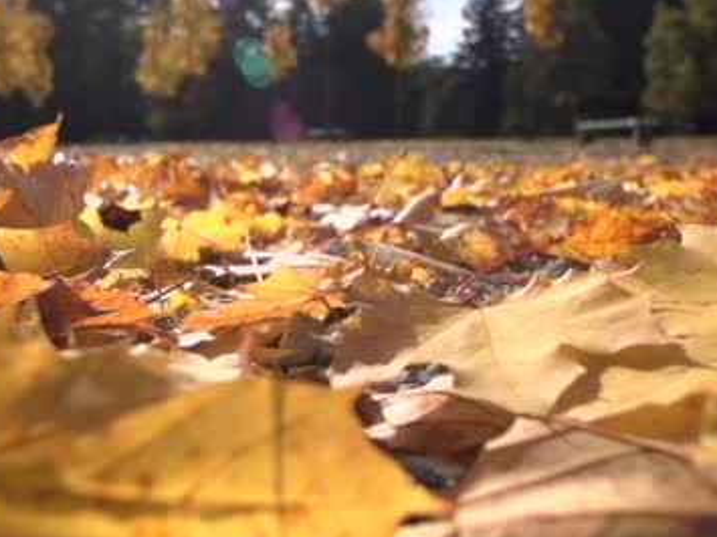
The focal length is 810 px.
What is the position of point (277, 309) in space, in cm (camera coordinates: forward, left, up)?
(63, 6, -3)

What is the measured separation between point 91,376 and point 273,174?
290 cm

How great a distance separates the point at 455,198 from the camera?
1.67 metres

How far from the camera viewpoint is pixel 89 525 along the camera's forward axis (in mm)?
218

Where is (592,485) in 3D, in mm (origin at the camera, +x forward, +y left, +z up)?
(291, -84, -78)

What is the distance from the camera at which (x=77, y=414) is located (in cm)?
23

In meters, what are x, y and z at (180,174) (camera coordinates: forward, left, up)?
(2.38, 0.52, 0.28)

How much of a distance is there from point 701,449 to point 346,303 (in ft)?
1.30

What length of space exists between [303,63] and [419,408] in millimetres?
25247

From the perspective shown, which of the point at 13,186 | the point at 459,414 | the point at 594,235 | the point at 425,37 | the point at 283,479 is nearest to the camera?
the point at 283,479

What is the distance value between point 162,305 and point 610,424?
482mm

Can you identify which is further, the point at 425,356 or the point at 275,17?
the point at 275,17

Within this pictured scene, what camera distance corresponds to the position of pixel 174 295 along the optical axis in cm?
74

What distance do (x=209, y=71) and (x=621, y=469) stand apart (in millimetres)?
24291

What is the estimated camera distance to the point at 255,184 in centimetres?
247

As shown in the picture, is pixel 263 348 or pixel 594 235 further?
pixel 594 235

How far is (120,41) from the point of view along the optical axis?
76.7 ft

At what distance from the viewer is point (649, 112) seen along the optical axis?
70.0 ft

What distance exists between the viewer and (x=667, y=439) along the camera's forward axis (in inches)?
13.3

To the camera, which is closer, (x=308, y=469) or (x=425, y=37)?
(x=308, y=469)

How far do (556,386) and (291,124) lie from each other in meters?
23.6

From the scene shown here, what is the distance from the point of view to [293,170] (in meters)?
3.82

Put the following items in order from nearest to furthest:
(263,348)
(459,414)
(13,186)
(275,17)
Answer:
(459,414)
(263,348)
(13,186)
(275,17)
